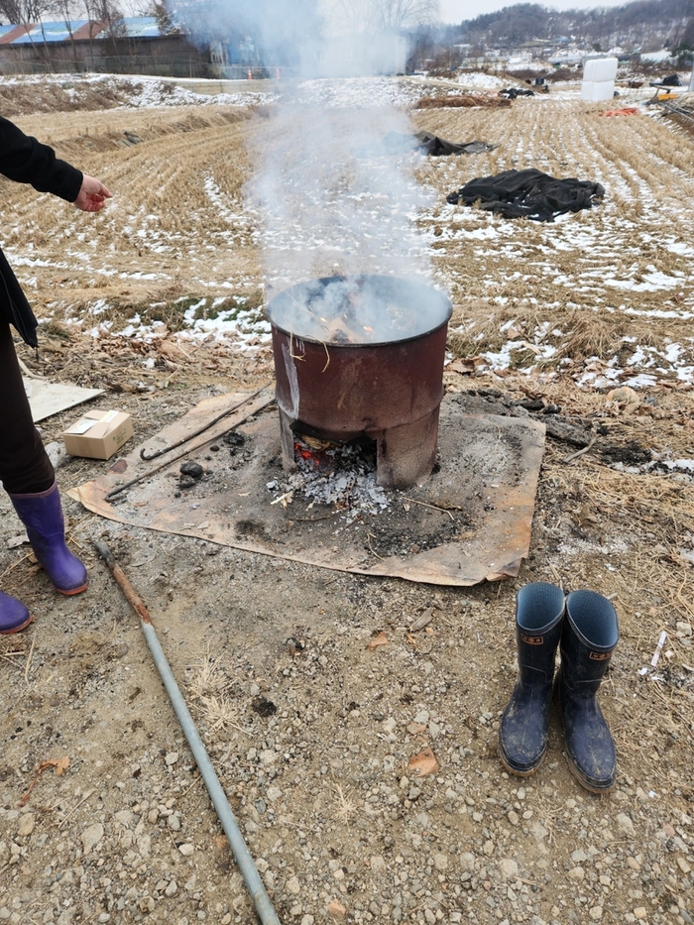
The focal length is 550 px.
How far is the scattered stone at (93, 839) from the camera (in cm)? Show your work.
Opposite edges: (102, 824), (82, 846)
Actual size ~ 10.3 cm
Size in pixels = sqrt((102 - 82)**2 + (846 - 824)**2) = 30 px
Distance from the camera = focal length * actual size / size in pixels = 550 * 10.3 / 30 = 188.8 cm
